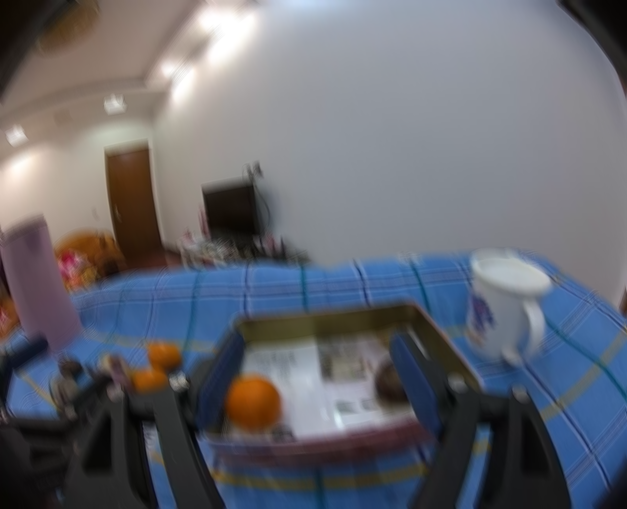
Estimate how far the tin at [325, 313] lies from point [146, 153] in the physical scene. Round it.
about 4.8 m

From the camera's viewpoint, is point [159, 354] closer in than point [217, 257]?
yes

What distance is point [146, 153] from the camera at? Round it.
about 3.2 m

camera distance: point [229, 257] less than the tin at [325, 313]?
no

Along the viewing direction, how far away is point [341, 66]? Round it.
about 1.0 m

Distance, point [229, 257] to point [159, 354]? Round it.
about 1.6 m

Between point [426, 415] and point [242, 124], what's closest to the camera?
point [426, 415]

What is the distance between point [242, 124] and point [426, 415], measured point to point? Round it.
about 2.1 m

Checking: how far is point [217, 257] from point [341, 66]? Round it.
about 1.6 m

